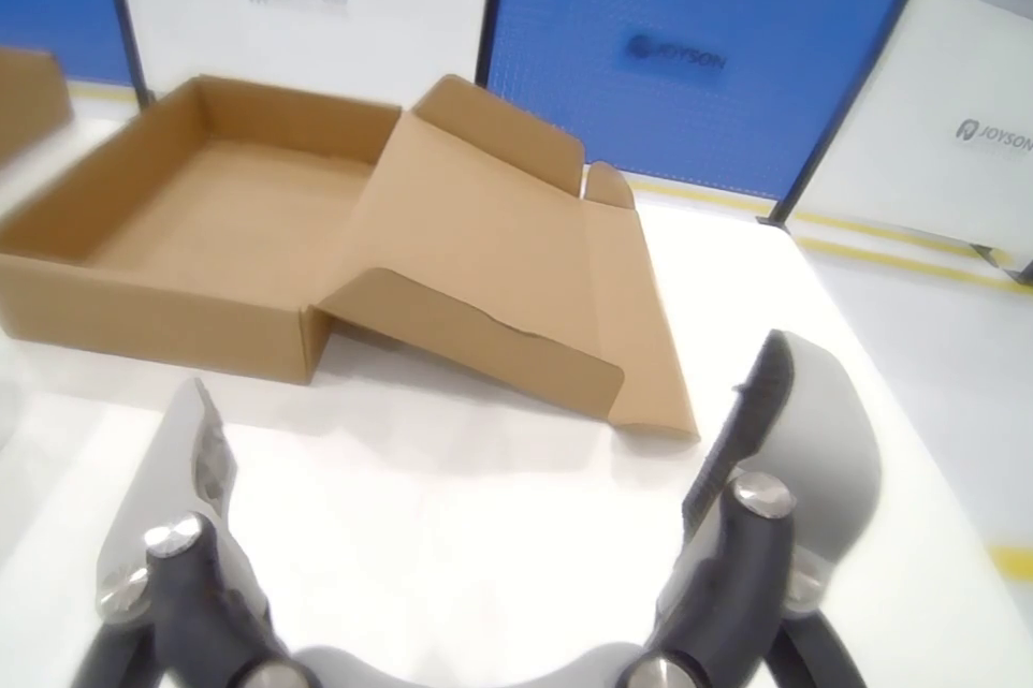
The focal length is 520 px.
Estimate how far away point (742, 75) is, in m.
2.10
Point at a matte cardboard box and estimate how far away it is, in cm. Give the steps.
Location: (241, 218)
Edge pixels: (53, 185), (650, 268)
Apparent size = √((650 − 53)² + (268 − 185)²) = 603 px
True size ≈ 48.8 cm
Distance = focal length × true size / apparent size = 520 × 48.8 / 603 = 42.1 cm
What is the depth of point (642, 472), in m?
0.33
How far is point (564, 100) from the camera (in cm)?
219.9
